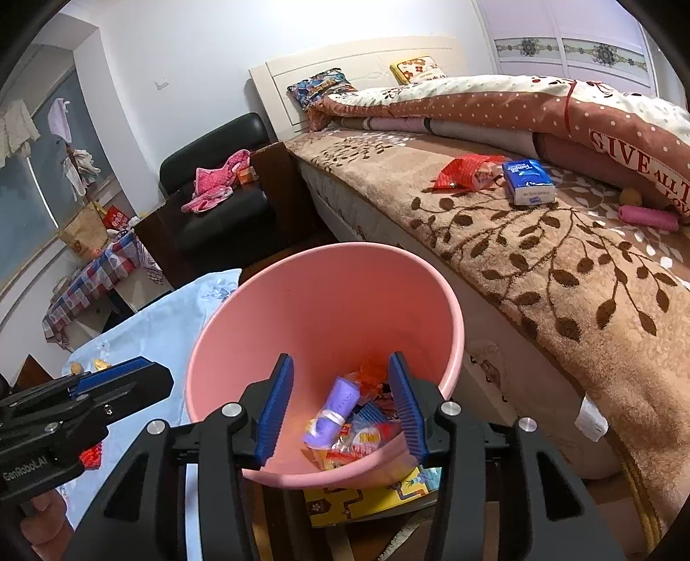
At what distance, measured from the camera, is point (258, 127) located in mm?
1429

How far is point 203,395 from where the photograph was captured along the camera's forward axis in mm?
184

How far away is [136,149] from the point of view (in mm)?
1236

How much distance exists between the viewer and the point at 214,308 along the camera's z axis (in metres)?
0.311

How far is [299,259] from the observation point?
10.72 inches

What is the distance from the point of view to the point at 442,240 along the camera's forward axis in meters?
0.292

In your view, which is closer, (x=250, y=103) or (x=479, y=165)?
(x=479, y=165)

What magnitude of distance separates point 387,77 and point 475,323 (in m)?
2.001

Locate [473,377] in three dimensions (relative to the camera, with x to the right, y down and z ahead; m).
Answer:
(0.199, 0.129, 0.356)

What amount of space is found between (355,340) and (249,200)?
3.671 feet

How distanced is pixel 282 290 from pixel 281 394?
192 mm

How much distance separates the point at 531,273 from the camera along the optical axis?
195 mm

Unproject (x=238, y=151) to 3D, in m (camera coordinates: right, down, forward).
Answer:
(-0.633, -0.856, 1.356)

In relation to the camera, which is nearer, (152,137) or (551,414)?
(551,414)

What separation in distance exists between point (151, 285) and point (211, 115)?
48.49 inches

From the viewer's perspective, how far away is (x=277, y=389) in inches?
3.69

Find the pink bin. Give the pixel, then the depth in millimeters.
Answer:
[327, 297], 290 millimeters

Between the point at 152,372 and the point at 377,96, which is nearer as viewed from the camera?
the point at 152,372
